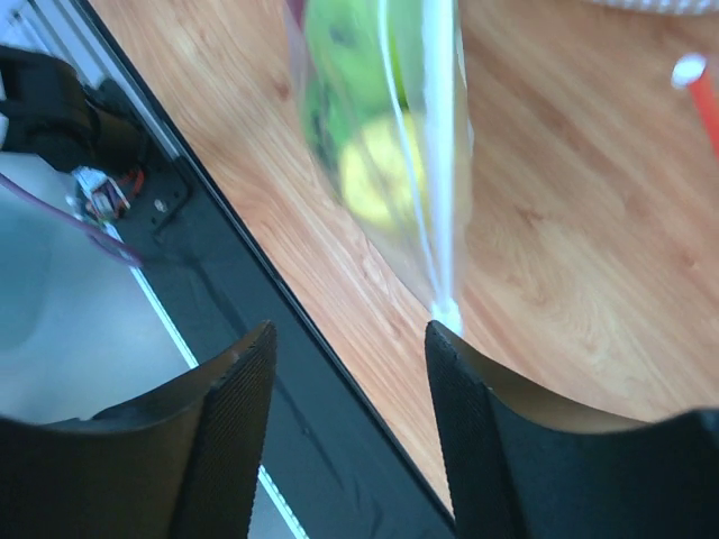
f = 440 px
<question>Guess how far the point at (244, 483) is from the lens.</question>
<answer>10.5 cm</answer>
<question>How much farther from the viewer is the point at (135, 208) than the point at (355, 249)?</question>
<answer>8.9 cm</answer>
<question>Which is further into the scene, the point at (349, 220) or the point at (620, 293)?</question>
<answer>The point at (349, 220)</answer>
